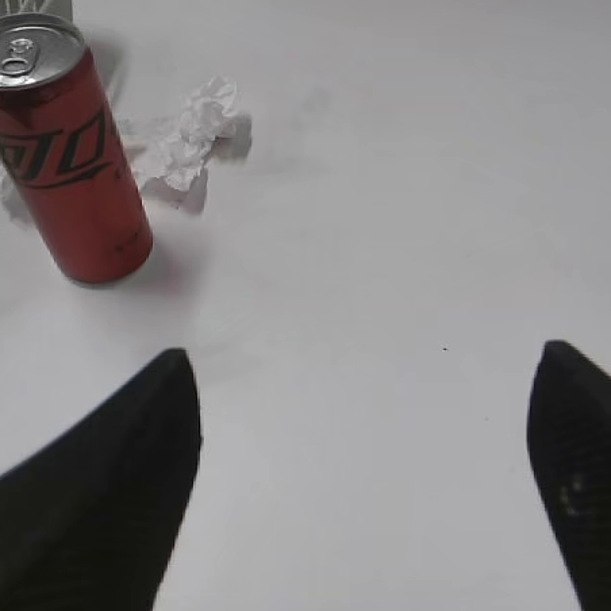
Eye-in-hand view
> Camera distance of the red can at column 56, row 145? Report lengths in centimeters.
30.2
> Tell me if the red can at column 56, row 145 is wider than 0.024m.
yes
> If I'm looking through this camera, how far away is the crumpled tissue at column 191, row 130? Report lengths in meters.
0.445
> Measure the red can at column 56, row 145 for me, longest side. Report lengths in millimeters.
145
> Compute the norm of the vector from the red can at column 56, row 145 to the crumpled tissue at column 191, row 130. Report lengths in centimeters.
14.9
